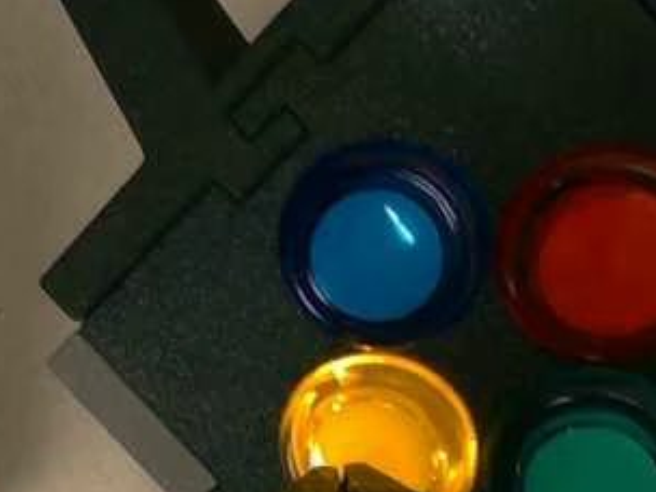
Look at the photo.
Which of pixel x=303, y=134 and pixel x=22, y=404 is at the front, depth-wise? Pixel x=303, y=134
